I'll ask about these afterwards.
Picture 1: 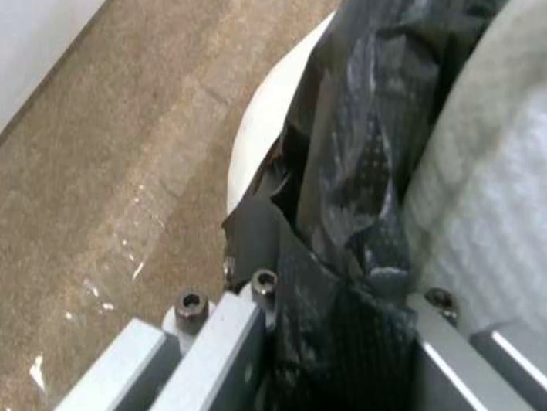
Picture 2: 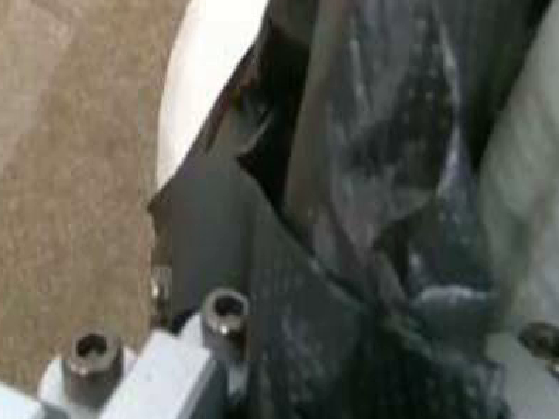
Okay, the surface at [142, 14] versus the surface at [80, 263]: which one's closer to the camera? The surface at [80, 263].
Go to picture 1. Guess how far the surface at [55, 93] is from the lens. Approx. 17.7 inches.
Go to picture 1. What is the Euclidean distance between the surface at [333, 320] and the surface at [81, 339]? Approx. 14.4 inches.
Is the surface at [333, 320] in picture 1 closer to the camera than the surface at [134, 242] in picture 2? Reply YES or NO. YES.
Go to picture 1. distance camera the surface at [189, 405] Approx. 2.6 inches.
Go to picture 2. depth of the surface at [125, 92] Approx. 18.1 inches.
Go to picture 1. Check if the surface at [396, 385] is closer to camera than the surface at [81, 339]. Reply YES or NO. YES.
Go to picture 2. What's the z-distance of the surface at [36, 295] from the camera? Approx. 15.9 inches.
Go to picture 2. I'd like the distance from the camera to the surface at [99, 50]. Approx. 18.3 inches.
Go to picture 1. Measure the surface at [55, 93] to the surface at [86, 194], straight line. Approx. 4.5 inches.
